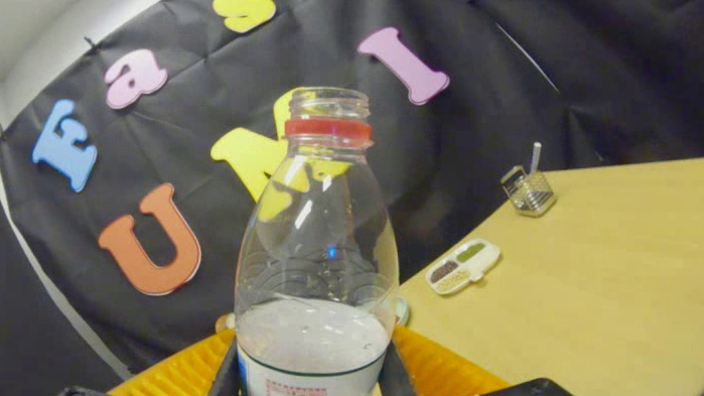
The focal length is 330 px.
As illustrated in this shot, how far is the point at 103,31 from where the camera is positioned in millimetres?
891

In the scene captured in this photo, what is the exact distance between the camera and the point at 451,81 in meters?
0.922

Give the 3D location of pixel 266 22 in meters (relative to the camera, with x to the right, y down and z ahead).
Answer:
(-0.256, -0.656, 0.905)

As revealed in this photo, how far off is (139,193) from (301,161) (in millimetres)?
910

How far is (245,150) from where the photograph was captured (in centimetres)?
84.8

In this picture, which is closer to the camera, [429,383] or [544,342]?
[429,383]

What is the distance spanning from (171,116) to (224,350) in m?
0.937

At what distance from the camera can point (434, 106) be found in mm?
904

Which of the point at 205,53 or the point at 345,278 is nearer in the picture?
the point at 345,278

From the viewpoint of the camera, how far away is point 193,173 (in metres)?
0.826

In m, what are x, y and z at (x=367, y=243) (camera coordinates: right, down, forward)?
(0.005, 0.017, 0.105)

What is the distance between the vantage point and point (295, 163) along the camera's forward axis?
10.6 centimetres

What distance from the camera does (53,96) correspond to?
2.621ft

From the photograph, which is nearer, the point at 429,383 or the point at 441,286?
the point at 429,383

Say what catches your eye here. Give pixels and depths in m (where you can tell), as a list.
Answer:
- small tray (462,266): 0.641 m
- table (618,298)
- uncapped bottle (315,278): 0.098 m

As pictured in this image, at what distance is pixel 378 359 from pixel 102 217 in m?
1.008

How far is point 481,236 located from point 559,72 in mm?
720

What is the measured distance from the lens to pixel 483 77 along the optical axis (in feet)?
3.050
